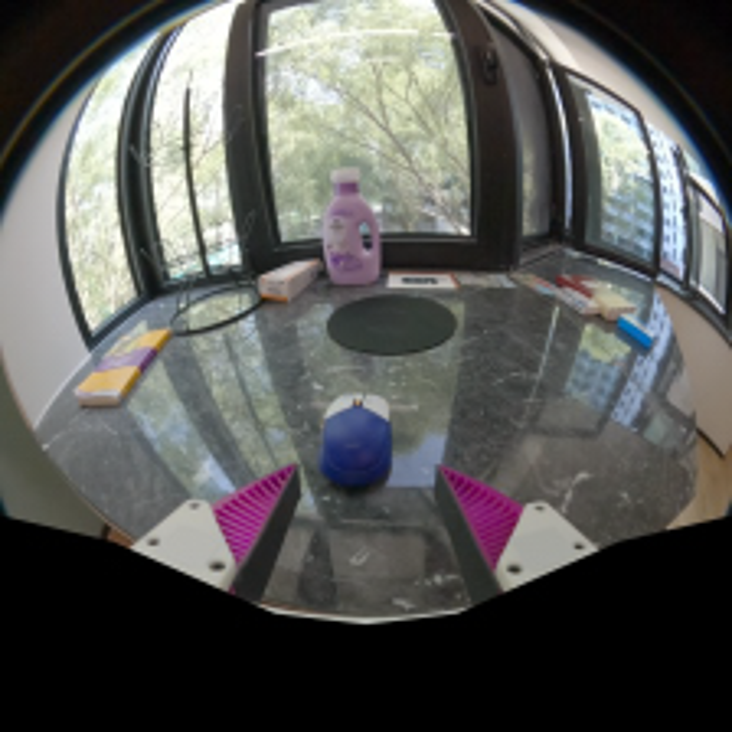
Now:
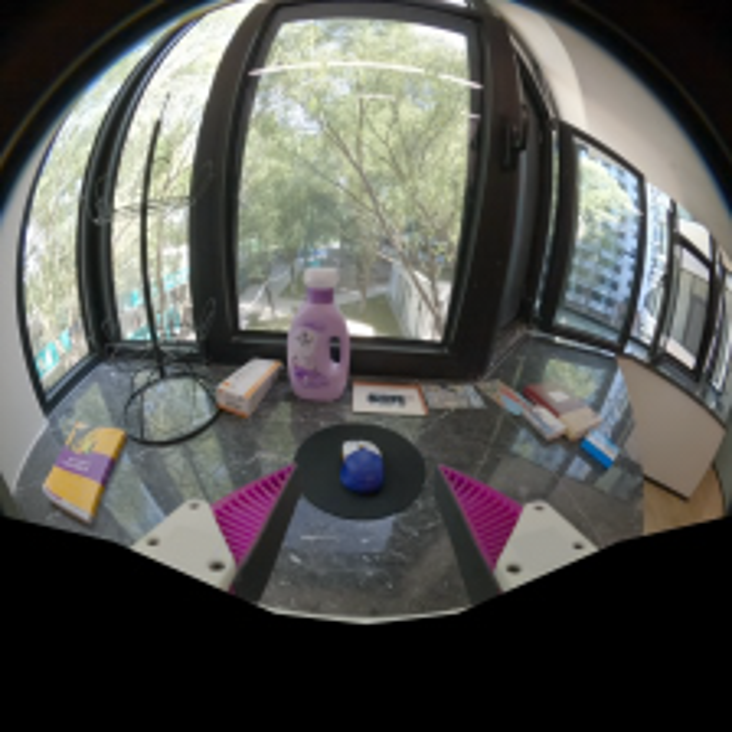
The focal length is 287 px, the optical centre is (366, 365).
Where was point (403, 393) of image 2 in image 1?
[436, 277]
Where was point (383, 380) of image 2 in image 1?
[417, 270]
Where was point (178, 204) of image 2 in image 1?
[214, 150]
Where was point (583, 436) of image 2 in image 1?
[618, 315]
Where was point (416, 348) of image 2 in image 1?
[444, 239]
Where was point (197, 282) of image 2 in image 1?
[238, 203]
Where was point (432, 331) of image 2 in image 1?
[459, 226]
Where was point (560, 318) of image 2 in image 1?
[592, 240]
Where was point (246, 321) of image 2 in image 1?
[286, 235]
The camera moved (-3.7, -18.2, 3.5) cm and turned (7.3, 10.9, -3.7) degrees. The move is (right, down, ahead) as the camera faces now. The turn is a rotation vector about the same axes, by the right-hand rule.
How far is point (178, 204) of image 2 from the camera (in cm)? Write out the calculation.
Same point in image 1: (214, 150)
Lens distortion: too large to triangulate
Depth ≈ 50.0 cm
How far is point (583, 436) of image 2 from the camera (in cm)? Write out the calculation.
Same point in image 1: (618, 315)
Lens distortion: too large to triangulate
Depth ≈ 52.1 cm
